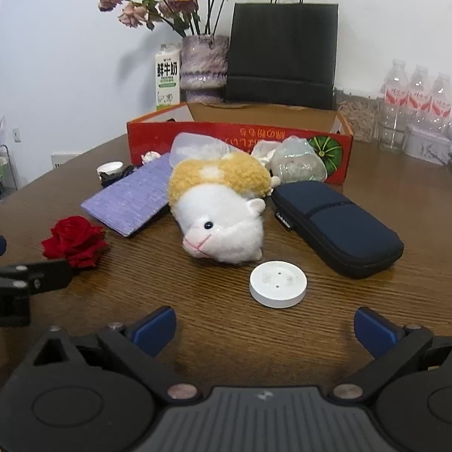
How wide is the disc, so I know how far to open the claw?
A. 2 cm
B. 4 cm
C. 8 cm
B
Compare the disc with the open red cardboard box: which one is closer to the camera?
A. the open red cardboard box
B. the disc
B
Need depth of the plush from the camera.
A. 9 cm
B. 13 cm
C. 21 cm
C
